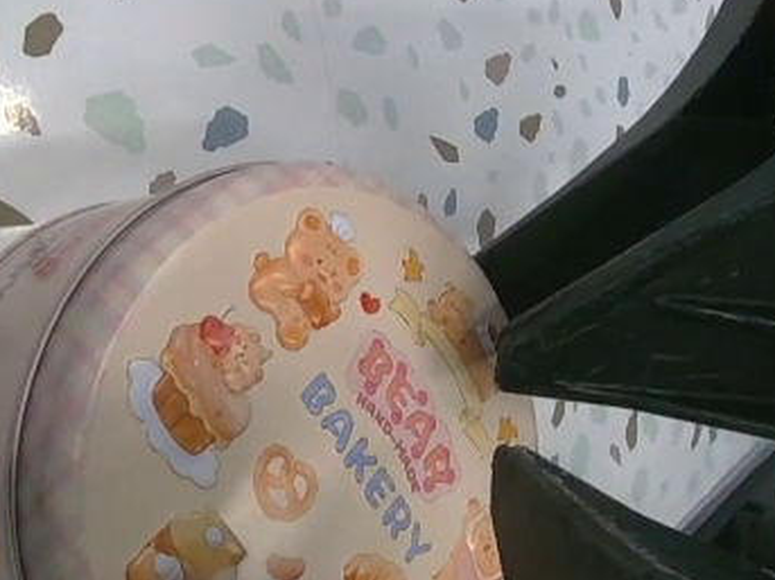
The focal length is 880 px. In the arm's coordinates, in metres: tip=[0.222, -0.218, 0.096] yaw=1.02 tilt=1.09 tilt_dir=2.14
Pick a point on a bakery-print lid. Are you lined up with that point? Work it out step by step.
Bakery-print lid: pixel (270, 418)
Spot straight below the gripper: (182, 458)
Gap right in the picture ≈ 0.020 m
Gap up in the picture ≈ 0.008 m
Picture right, in the arm's axes = (cos(yaw), sin(yaw)) = (cos(1.02), sin(1.02)) = (0.523, 0.852)
Picture up, in the arm's axes = (-sin(yaw), cos(yaw)) = (-0.852, 0.523)
Move = gap right × picture right + gap up × picture up = 0.020 × (0.523, 0.852) + 0.008 × (-0.852, 0.523) = (0.004, 0.021) m
Goal = tip + move = (0.222, -0.218) + (0.004, 0.021) = (0.226, -0.197) m
Distance to move = √(0.004² + 0.021²) = 0.021 m
Lined up (within 0.02 m)? 0.021 ≥ 0.02, so no
